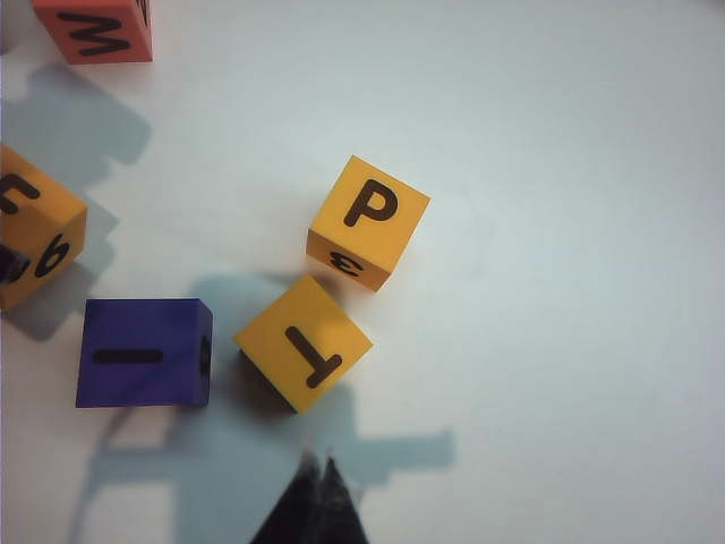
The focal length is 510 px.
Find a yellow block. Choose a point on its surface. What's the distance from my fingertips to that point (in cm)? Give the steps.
Where the fingertips would meet: pixel (320, 470), depth: about 9.6 cm
Yellow block: pixel (303, 342), depth: about 25.6 cm
Forward = object depth - fingertip depth = 25.6 - 9.6 = 16.0 cm
Right of the fingertips: about -2.4 cm
Down from the fingertips: about -0.1 cm
Total distance = sqrt(forward^2 + right^2 + down^2) = sqrt(16.0^2 + (-2.4)^2 + (-0.1)^2) = 16.2 cm
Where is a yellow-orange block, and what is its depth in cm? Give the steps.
Location: (364, 226)
Edge pixels: (340, 269), (391, 176)
Apparent span = sqrt((391 - 340)^2 + (269 - 176)^2) = 106 px
True span: about 6.2 cm
Depth = focal length * true span / apparent span = 510 * 6.2 / 106 = 29.8 cm
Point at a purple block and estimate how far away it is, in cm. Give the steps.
Location: (147, 348)
Edge pixels: (144, 299), (144, 405)
Apparent span = 405 - 299 = 106 px
True span: about 4.9 cm
Depth = focal length * true span / apparent span = 510 * 4.9 / 106 = 23.6 cm
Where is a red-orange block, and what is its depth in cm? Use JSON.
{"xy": [92, 31], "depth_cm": 30.0}
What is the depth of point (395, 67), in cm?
36.0
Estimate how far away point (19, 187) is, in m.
0.23
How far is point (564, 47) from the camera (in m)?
0.39
